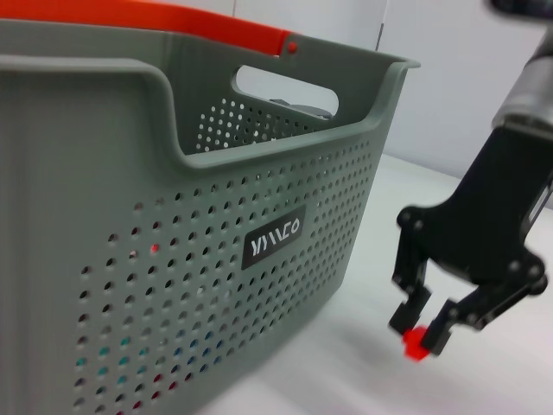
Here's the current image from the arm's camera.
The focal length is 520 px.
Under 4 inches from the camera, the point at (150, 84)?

no

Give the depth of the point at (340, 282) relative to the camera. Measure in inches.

17.0

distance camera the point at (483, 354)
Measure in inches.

15.8

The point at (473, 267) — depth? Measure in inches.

11.4

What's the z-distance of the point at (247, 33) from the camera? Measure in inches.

18.8

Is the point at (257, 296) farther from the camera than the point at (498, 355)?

no

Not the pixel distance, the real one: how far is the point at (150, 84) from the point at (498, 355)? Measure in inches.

13.7

